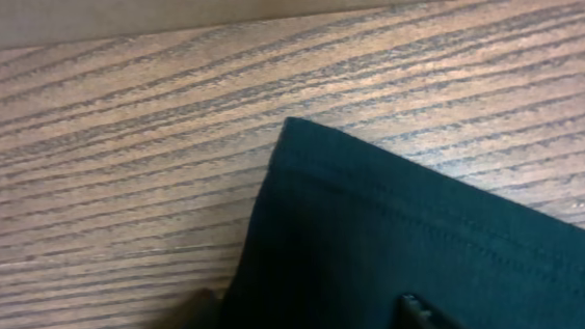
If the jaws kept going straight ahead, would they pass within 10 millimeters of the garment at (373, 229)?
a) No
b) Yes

a

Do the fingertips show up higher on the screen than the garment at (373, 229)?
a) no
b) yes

a

